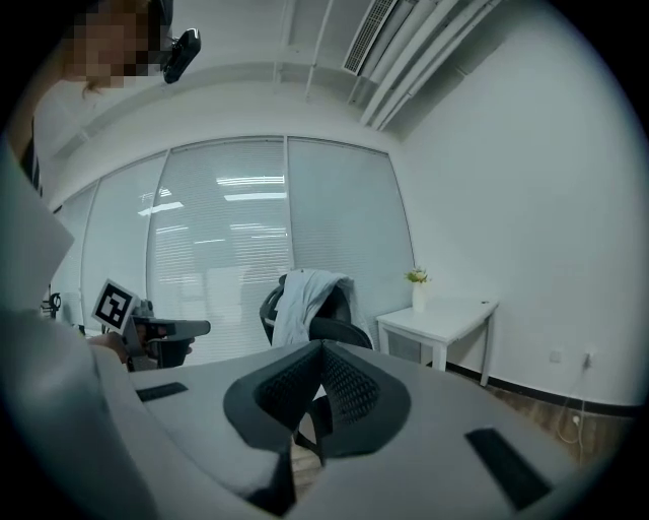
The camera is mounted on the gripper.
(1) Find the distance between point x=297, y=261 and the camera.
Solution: 104.6 cm
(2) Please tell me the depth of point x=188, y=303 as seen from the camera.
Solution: 81.6 cm
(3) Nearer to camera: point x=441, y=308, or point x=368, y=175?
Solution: Point x=441, y=308
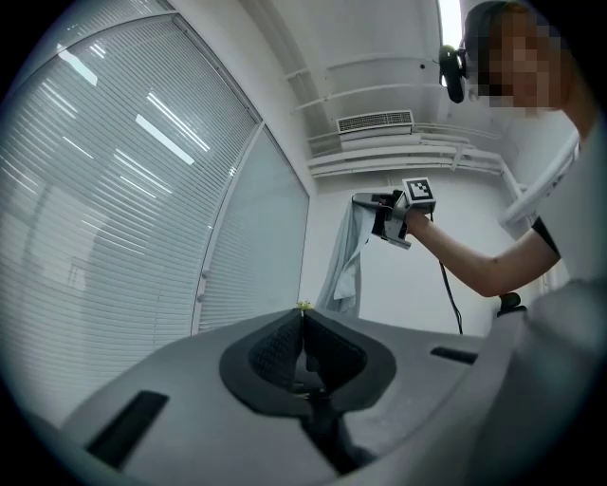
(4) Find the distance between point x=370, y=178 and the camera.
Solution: 202.9 cm
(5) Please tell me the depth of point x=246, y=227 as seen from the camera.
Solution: 85.2 cm
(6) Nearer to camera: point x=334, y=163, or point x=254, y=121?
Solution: Point x=254, y=121
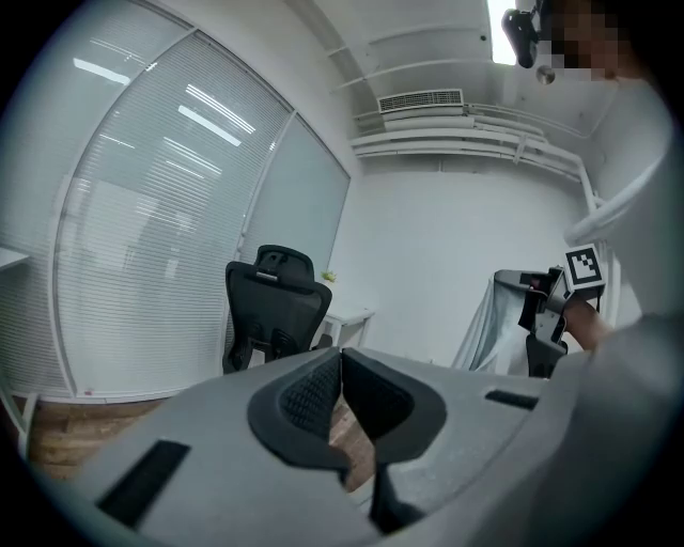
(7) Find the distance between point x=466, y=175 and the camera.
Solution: 158.9 cm
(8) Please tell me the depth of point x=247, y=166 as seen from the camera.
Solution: 91.2 cm
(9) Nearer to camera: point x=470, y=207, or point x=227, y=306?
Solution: Point x=227, y=306
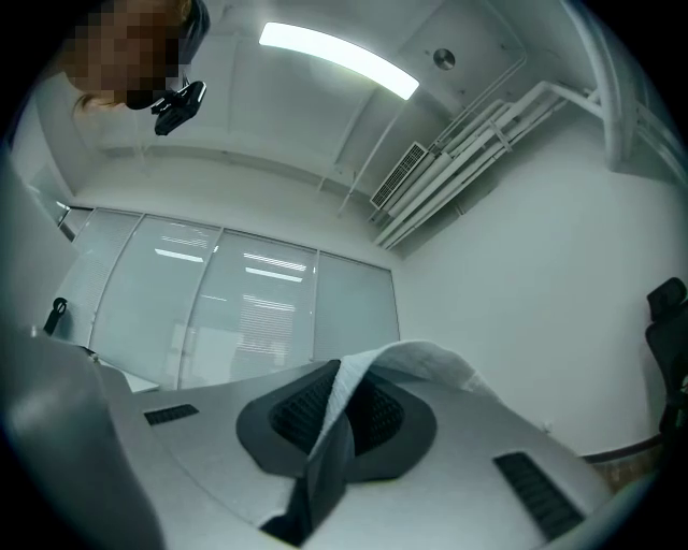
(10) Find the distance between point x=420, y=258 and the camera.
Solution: 221.7 cm
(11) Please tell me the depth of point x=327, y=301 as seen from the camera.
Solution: 169.8 cm
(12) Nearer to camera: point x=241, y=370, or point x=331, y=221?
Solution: Point x=241, y=370
